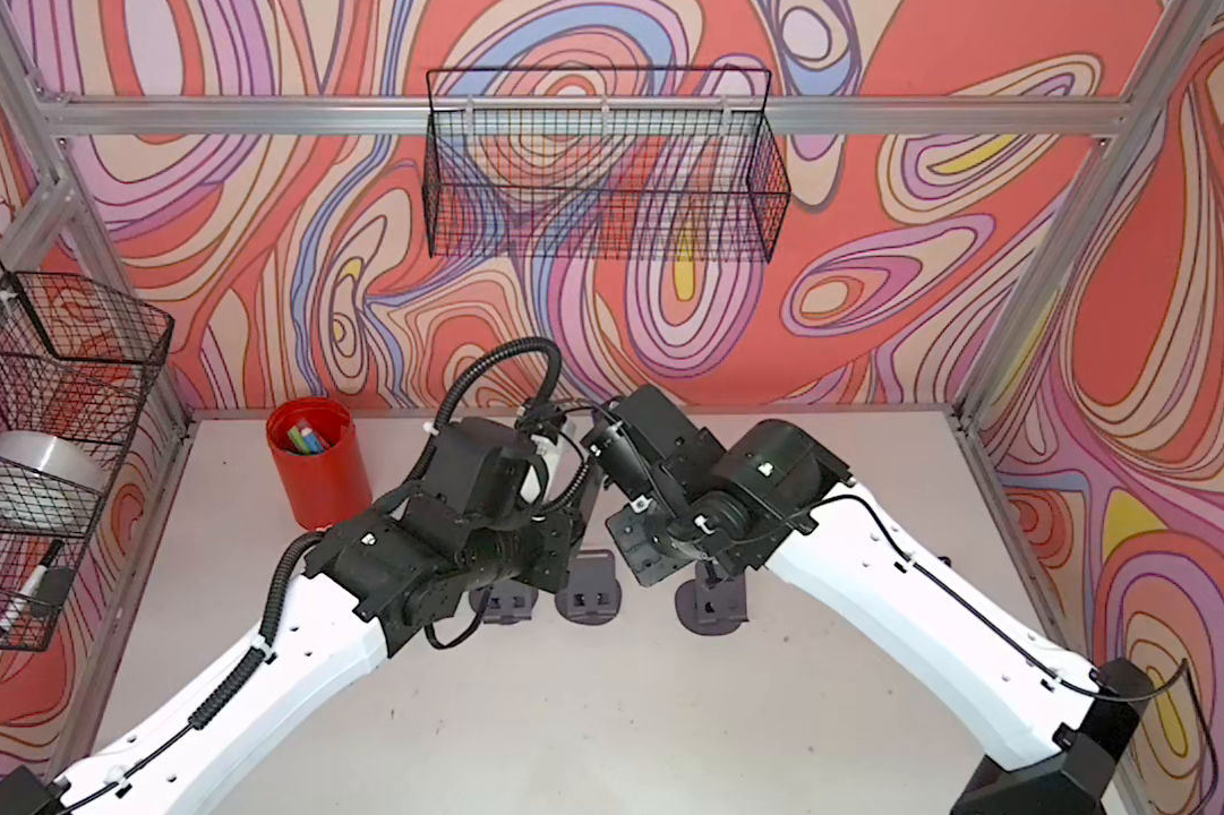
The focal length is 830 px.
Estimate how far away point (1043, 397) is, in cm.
110.3
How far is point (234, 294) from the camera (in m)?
1.109
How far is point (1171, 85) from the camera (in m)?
0.873
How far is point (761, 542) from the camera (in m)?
0.498
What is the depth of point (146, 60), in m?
0.878
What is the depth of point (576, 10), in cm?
85.8
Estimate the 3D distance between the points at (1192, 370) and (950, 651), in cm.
61.5
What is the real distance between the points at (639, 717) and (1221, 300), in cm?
71.2
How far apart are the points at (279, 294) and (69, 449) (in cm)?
43.8
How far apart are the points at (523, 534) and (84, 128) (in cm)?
71.7
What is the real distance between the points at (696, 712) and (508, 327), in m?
0.574
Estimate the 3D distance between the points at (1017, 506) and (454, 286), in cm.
84.1
